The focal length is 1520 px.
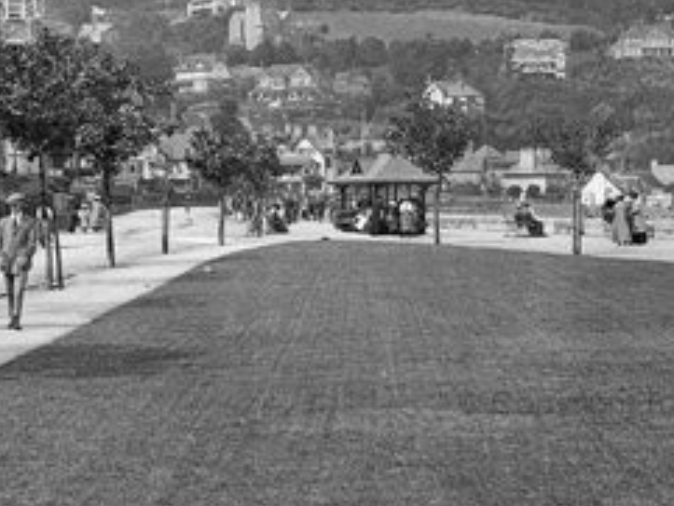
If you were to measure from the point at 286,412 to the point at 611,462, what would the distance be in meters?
3.12

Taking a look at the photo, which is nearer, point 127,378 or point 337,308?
point 127,378

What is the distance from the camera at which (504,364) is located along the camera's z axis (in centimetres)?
1622

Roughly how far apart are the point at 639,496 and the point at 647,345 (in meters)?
9.25

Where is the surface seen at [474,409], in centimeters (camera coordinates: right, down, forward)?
(113, 129, 1281)

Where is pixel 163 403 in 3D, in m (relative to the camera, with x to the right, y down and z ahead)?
(-1.49, 1.29, 13.11)

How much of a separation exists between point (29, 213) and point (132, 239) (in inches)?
1487

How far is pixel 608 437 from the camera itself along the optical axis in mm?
11409

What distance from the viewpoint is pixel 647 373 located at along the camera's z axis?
50.8 ft

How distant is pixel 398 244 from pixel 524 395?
1564 inches

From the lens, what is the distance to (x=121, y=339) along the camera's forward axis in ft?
62.5

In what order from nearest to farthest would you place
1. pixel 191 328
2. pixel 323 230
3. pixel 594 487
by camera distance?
pixel 594 487 → pixel 191 328 → pixel 323 230

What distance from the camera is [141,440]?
11157 millimetres

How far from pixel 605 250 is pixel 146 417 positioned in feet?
125

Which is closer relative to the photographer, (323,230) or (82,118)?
(82,118)

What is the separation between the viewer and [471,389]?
46.3 feet

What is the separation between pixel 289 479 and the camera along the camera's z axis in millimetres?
9631

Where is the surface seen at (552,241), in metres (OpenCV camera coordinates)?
(8.14, -0.45, 58.14)

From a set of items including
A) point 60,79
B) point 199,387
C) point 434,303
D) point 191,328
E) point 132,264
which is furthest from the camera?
point 132,264

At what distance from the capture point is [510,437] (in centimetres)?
1137

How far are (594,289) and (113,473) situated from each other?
19.5 metres

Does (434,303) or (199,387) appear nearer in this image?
(199,387)

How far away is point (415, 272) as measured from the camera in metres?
33.9
